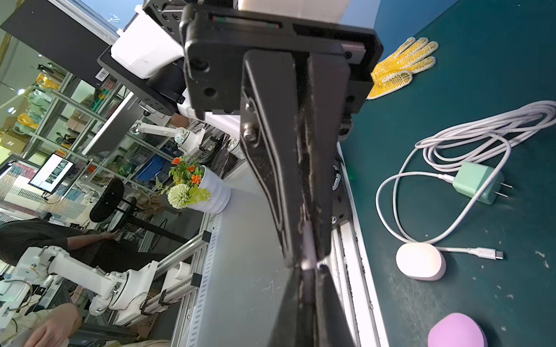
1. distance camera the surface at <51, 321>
31.6 in
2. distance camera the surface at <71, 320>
32.8 in
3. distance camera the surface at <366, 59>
4.8 in
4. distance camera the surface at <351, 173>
20.0 in
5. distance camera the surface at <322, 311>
3.1 in
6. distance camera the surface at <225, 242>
29.7 in
